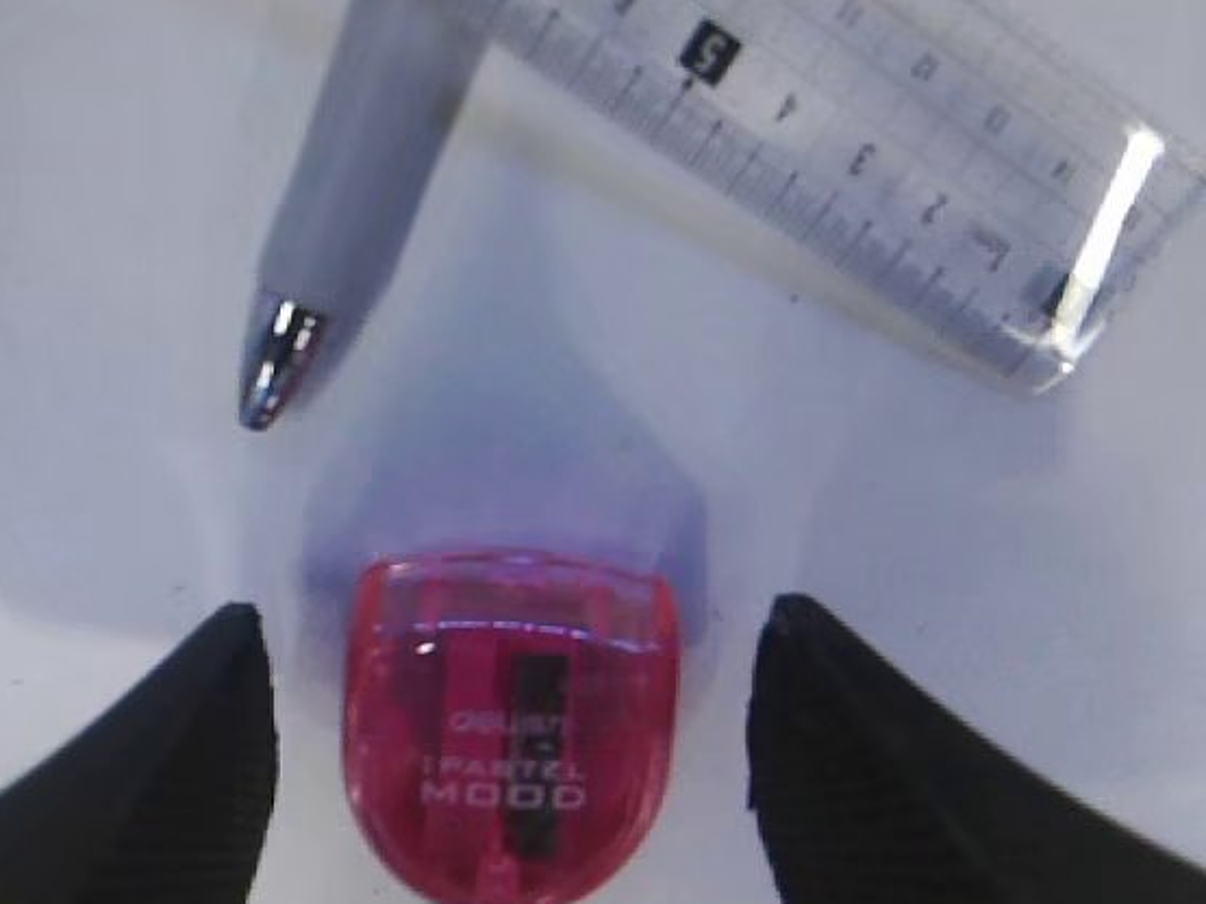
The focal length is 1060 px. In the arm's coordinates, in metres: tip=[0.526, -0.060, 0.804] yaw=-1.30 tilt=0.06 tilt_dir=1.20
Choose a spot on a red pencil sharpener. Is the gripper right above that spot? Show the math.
Red pencil sharpener: at (511, 724)
Spot straight below the gripper: (505, 630)
Gap right in the picture ≈ 0.000 m
Gap up in the picture ≈ -0.006 m
Picture right, in the arm's axes = (cos(yaw), sin(yaw)) = (cos(-1.30), sin(-1.30)) = (0.267, -0.964)
Picture up, in the arm's axes = (-sin(yaw), cos(yaw)) = (0.964, 0.267)
Move = gap right × picture right + gap up × picture up = 0.000 × (0.267, -0.964) + (-0.006) × (0.964, 0.267) = (-0.006, -0.002) m
Target = tip + move = (0.526, -0.060) + (-0.006, -0.002) = (0.520, -0.062) m
Length of the move = √((-0.006)² + (-0.002)²) = 0.006 m
Lined up (within 0.02 m)? 0.006 < 0.02, so yes
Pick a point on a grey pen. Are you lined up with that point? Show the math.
Grey pen: at (361, 166)
Spot straight below the gripper: (505, 630)
Gap right in the picture ≈ -0.015 m
Gap up in the picture ≈ 0.051 m
Picture right, in the arm's axes = (cos(yaw), sin(yaw)) = (cos(-1.30), sin(-1.30)) = (0.267, -0.964)
Picture up, in the arm's axes = (-sin(yaw), cos(yaw)) = (0.964, 0.267)
Move = gap right × picture right + gap up × picture up = -0.015 × (0.267, -0.964) + 0.051 × (0.964, 0.267) = (0.045, 0.028) m
Target = tip + move = (0.526, -0.060) + (0.045, 0.028) = (0.571, -0.032) m
Length of the move = √(0.045² + 0.028²) = 0.053 m
Lined up (within 0.02 m)? 0.053 ≥ 0.02, so no
